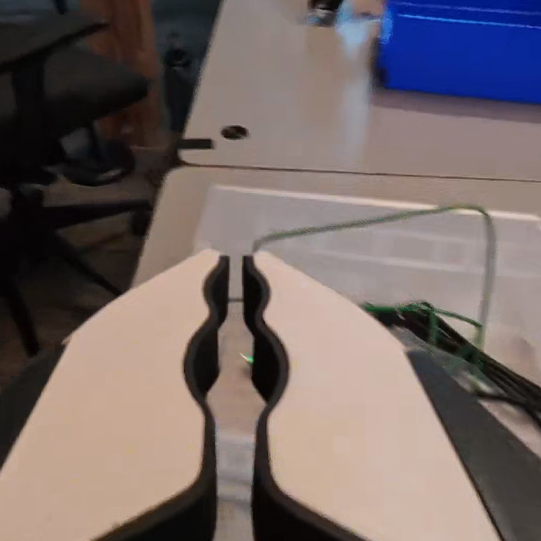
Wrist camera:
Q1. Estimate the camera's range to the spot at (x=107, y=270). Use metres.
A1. 1.546 metres

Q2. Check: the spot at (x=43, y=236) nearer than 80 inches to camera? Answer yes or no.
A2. yes

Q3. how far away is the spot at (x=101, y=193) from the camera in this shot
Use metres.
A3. 1.798 metres

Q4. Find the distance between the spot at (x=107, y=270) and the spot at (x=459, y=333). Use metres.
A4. 1.239 metres

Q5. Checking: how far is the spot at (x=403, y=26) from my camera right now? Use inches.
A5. 29.3 inches

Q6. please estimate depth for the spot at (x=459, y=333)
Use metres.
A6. 0.473 metres

